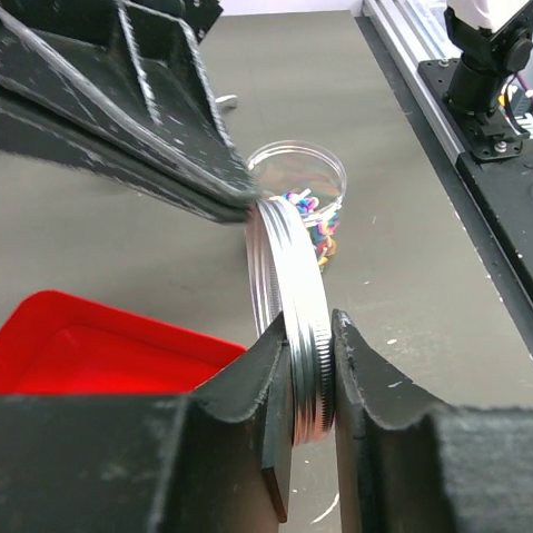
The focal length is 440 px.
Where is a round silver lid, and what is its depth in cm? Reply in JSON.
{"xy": [286, 279], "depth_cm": 11.6}
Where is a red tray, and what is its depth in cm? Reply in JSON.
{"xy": [63, 343], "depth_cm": 35.3}
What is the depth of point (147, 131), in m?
0.123
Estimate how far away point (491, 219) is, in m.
0.475
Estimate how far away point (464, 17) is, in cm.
46.1
